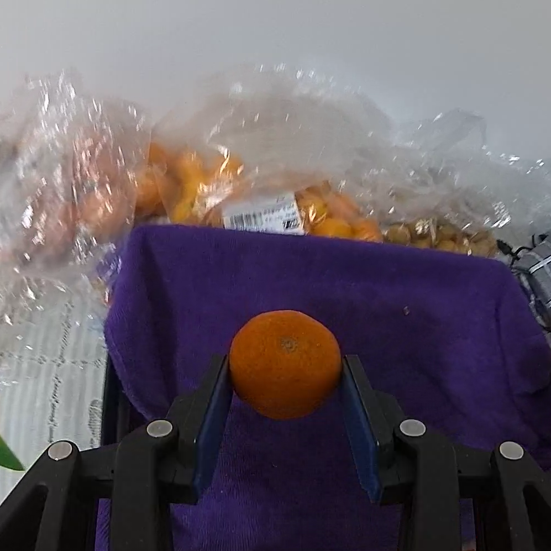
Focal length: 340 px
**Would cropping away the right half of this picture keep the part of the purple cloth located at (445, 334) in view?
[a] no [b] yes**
[a]

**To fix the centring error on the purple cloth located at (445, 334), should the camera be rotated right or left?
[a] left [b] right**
[b]

